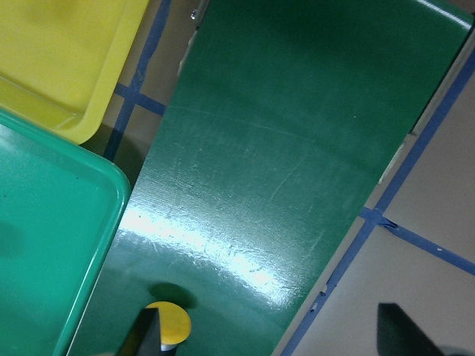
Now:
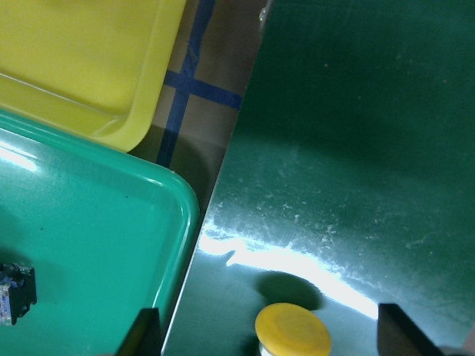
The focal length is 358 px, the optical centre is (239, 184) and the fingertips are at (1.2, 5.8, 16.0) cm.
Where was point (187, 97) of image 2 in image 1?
[132, 106]
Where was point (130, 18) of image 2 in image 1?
[93, 38]
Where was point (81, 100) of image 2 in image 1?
[49, 98]
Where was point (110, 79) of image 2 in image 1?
[74, 84]
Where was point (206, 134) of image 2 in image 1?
[144, 136]
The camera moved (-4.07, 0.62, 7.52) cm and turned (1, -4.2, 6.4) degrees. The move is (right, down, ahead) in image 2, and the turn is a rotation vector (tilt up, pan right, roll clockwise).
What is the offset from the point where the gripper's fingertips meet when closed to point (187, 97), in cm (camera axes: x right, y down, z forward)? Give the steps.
Same point in image 1: (132, 106)
Lens distortion: small
With the camera's turn undone = (132, 106) rotated by (-1, 4.2, -6.4) degrees = (153, 125)
Disparity in x = 153 − 187 = -34 px
Pixels from centre = 153 − 239 = -86 px
Depth = (focal length × move right − pixels from centre × move ahead) / disparity = (358 × (-4.07) − (-86) × 7.52) / (-34) = (-1457.06 − (-646.72)) / (-34) = -810.34 / (-34) = 23.8 cm
Right of the camera = (x − centre x) × depth / focal length = (187 − 239) × 23.8 / 358 = -3.5 cm
Down from the camera = (y − centre y) × depth / focal length = (97 − 184) × 23.8 / 358 = -5.8 cm
Offset = (right, down, depth) − fingertips = (-3.5, -5.8, 23.8) − (1.2, 5.8, 16.0) = (-4.7, -11.6, 7.8) cm
If I closed now, would that point be between the fingertips? no
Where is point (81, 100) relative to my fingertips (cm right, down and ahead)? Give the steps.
Same point in image 1: (49, 98)
Lens distortion: small
With the camera's turn undone = (49, 98) rotated by (-1, 4.2, -6.4) degrees = (74, 127)
Disparity in y = 127 − 100 = 27 px
Pixels from centre = 127 − 184 = -57 px
Depth = (focal length × move down − pixels from centre × move ahead) / disparity = (358 × 0.62 − (-57) × 7.52) / 27 = (221.96 − (-428.64)) / 27 = 650.6 / 27 = 24.1 cm
Right of the camera = (x − centre x) × depth / focal length = (81 − 239) × 24.1 / 358 = -10.6 cm
Down from the camera = (y − centre y) × depth / focal length = (100 − 184) × 24.1 / 358 = -5.7 cm
Offset = (right, down, depth) − fingertips = (-10.6, -5.7, 24.1) − (1.2, 5.8, 16.0) = (-11.8, -11.5, 8.1) cm
If I closed now, would that point be between the fingertips? no
